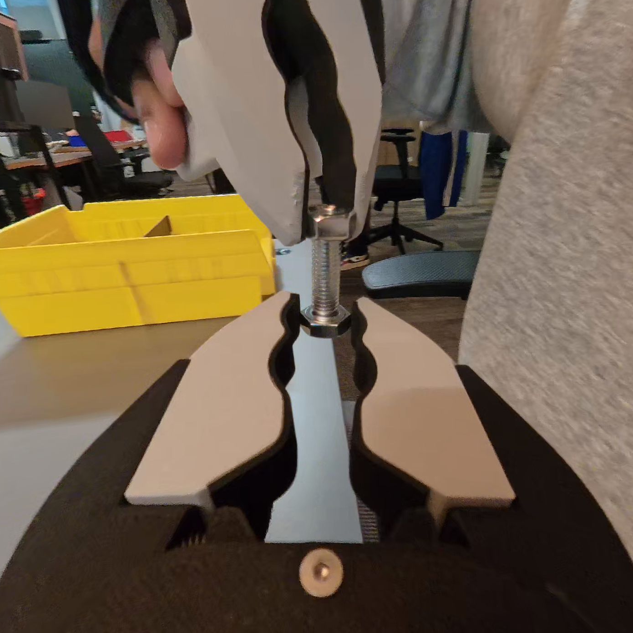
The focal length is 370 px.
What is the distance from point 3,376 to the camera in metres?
0.356

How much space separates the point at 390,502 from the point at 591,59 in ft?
0.813

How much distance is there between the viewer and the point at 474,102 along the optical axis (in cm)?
28.3

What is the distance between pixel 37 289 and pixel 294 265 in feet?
1.025

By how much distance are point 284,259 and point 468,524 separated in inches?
21.67

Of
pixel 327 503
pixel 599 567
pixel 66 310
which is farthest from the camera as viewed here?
pixel 66 310

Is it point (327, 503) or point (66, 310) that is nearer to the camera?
point (327, 503)

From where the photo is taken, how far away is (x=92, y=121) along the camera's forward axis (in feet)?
10.815

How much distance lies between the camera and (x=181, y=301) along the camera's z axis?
16.13 inches

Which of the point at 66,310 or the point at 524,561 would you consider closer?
the point at 524,561

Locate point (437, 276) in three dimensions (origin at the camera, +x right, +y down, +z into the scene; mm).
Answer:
(136, -44, 405)

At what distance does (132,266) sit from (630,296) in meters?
0.400

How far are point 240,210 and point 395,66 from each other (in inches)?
13.25

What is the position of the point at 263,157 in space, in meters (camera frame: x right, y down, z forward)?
(-0.014, -0.043, 0.100)

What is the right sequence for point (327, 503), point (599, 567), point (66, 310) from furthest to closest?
point (66, 310) → point (327, 503) → point (599, 567)

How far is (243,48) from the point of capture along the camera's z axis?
0.320 ft

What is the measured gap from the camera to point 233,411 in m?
0.080

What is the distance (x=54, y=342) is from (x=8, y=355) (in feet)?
0.132

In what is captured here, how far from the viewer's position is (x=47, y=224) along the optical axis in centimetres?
49.3

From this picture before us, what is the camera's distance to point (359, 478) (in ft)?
0.240

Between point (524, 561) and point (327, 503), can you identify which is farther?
point (327, 503)

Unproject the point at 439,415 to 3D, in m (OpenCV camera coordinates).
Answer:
(0.026, 0.021, 0.077)

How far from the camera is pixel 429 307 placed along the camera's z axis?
1.913 m
